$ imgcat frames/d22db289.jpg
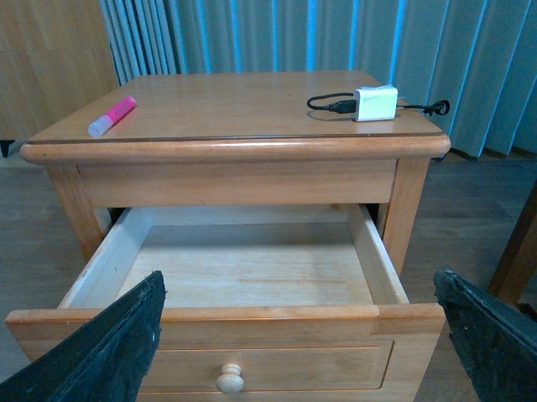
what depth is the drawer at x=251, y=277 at I'd estimate 0.465m.
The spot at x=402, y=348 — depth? Approximately 0.297m.
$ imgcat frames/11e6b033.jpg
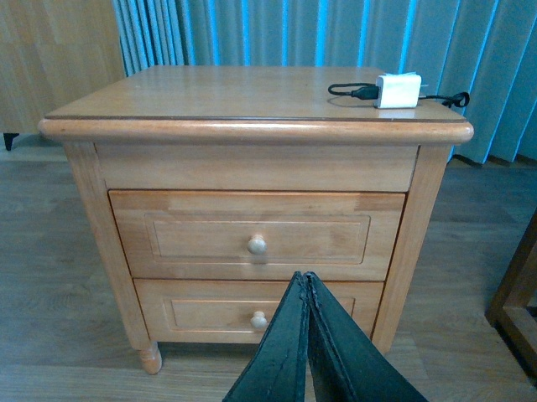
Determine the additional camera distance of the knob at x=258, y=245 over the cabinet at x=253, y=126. That's about 0.076m.
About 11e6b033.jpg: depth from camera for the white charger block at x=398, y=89 0.400m or so.
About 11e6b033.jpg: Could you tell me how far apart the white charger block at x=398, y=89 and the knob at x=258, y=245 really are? Just about 0.261m.
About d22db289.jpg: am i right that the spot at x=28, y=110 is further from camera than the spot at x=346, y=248 yes
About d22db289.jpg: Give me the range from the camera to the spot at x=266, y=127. Looks like 0.404m.
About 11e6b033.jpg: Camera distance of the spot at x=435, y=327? Roughly 0.750m from the viewpoint.
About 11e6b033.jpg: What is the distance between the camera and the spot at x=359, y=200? Approximately 0.423m.
